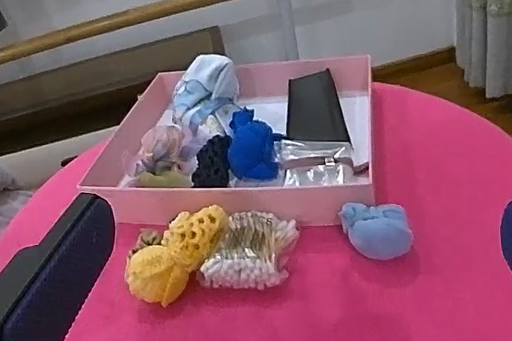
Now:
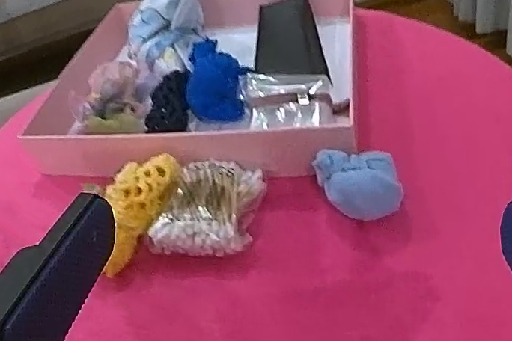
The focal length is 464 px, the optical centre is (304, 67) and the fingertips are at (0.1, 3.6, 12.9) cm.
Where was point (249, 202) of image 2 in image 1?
[285, 246]
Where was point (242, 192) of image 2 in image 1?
[279, 238]
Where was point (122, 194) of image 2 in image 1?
[179, 236]
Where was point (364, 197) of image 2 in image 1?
[381, 240]
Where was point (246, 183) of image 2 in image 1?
[282, 230]
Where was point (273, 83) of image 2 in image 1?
[303, 148]
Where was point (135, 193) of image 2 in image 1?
[189, 236]
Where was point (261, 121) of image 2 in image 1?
[294, 180]
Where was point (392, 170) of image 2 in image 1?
[404, 219]
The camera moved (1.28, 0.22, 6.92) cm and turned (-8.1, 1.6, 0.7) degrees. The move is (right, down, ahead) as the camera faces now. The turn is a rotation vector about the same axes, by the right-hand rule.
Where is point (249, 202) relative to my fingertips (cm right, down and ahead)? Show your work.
Same point in image 1: (285, 246)
Lens distortion: too large to triangulate
Estimated depth ~ 30.9 cm
Right of the camera ~ -3.8 cm
Down from the camera ~ 9.3 cm
Offset = (right, down, depth) - fingertips = (-3.8, 9.3, 30.9) - (0.1, 3.6, 12.9) = (-3.9, 5.7, 18.0) cm
Would closing now pinch that exact spot? no
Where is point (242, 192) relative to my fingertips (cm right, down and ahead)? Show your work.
Same point in image 1: (279, 238)
Lens distortion: small
Corrected for the turn = (279, 238) rotated by (8.1, -1.6, -0.7) degrees = (269, 167)
Parallax in x = 269 - 242 = 27 px
Pixels from centre = 269 - 304 = -35 px
Depth = (focal length * move right - pixels from centre * move ahead) / parallax = (464 * 1.28 - (-35) * 6.92) / 27 = (593.92 - (-242.2)) / 27 = 836.12 / 27 = 31.0 cm
Right of the camera ~ -4.3 cm
Down from the camera ~ 8.7 cm
Offset = (right, down, depth) - fingertips = (-4.3, 8.7, 31.0) - (0.1, 3.6, 12.9) = (-4.4, 5.1, 18.1) cm
Would closing now pinch that exact spot? no
